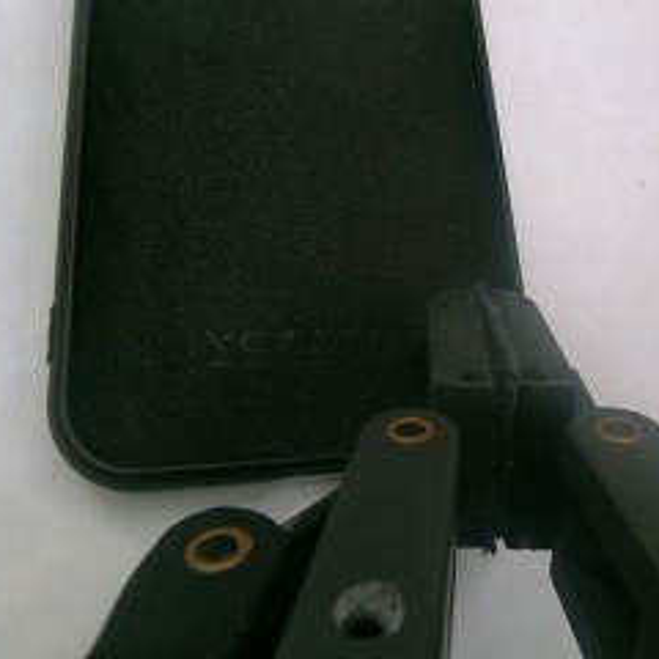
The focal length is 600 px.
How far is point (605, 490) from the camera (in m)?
0.061
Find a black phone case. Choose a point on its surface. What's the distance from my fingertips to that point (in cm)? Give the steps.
Where the fingertips would meet: pixel (468, 340), depth ≈ 11.2 cm
Black phone case: pixel (286, 196), depth ≈ 11.1 cm
Forward = object depth − fingertip depth = 11.1 − 11.2 = -0.1 cm
Right of the fingertips ≈ -3.4 cm
Down from the fingertips ≈ -2.7 cm
Straight-line distance = √(forward² + right² + down²) = √((-0.1)² + (-3.4)² + (-2.7)²) = 4.3 cm
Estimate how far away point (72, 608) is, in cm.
8.4
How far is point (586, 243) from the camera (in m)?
0.136
